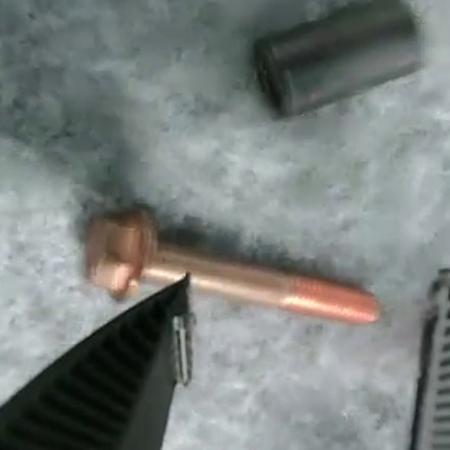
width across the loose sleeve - 0.018 m
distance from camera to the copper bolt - 0.146 m
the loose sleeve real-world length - 0.036 m
